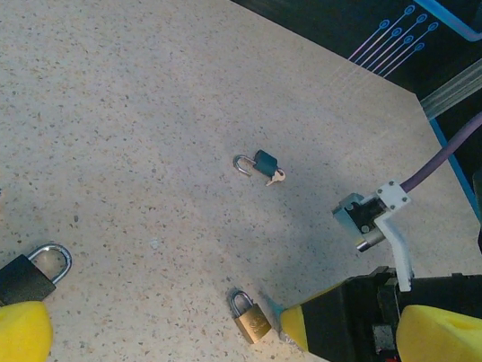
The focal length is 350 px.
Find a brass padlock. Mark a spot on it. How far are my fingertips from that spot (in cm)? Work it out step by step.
Where the fingertips would meet: at (222, 323), depth ≈ 9.3 cm
Brass padlock: at (252, 323), depth ≈ 28.8 cm
Ahead = object depth - fingertip depth = 28.8 - 9.3 = 19.5 cm
Right of the fingertips ≈ 2.7 cm
Down from the fingertips ≈ 7.2 cm
Distance = √(ahead² + right² + down²) = √(19.5² + 2.7² + 7.2²) = 21.0 cm
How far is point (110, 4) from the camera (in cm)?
39.8
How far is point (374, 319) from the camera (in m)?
0.24
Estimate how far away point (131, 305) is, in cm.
25.5
